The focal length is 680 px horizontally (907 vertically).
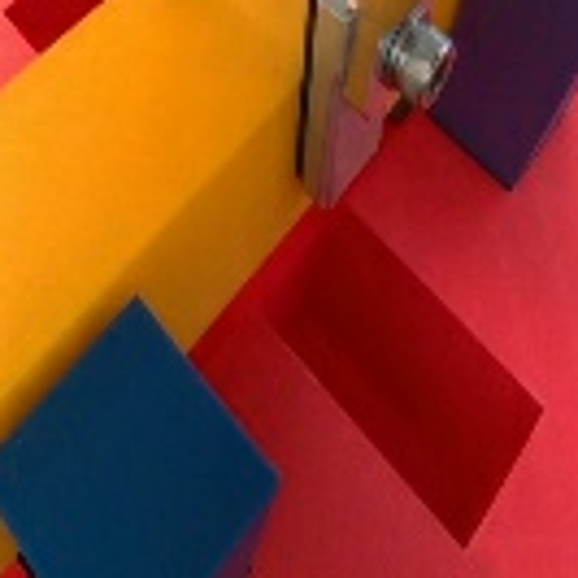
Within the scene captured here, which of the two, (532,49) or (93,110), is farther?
(532,49)

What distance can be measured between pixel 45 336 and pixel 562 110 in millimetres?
146

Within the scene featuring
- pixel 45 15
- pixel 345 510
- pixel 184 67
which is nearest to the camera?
pixel 184 67

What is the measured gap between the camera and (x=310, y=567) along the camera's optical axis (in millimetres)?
146

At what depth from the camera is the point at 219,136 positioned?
11.4 cm

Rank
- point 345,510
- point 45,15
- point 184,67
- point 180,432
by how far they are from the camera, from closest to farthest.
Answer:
1. point 180,432
2. point 184,67
3. point 345,510
4. point 45,15

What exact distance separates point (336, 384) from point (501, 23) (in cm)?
9.2

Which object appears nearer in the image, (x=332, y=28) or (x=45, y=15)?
(x=332, y=28)

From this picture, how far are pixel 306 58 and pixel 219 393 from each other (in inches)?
2.57

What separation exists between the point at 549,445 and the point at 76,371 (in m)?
0.113

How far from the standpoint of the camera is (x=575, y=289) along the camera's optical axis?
18.0 centimetres

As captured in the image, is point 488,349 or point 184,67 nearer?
point 184,67

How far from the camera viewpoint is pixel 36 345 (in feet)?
0.312

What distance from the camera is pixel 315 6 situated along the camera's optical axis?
0.357 ft

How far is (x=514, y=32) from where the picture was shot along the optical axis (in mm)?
161

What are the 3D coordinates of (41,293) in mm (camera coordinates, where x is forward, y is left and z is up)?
(98, 37, -1)

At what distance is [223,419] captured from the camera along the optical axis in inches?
3.90

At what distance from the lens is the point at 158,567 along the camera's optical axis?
91 mm

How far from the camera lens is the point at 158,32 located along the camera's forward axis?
0.122 m

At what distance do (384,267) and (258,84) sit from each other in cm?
7.4

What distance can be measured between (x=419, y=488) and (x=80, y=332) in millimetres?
127

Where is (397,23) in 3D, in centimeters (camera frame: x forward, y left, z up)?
(10.7, -1.7, 3.1)

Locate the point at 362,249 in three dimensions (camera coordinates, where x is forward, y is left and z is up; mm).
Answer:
(186, -20, 8)
